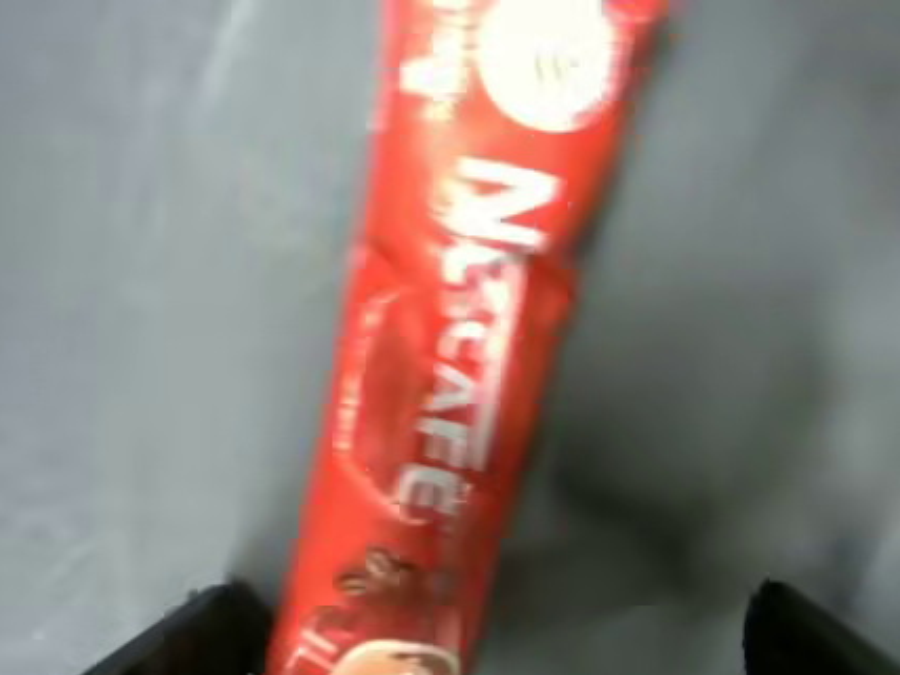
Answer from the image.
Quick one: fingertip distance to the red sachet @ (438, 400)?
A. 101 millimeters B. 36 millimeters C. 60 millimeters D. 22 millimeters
B. 36 millimeters

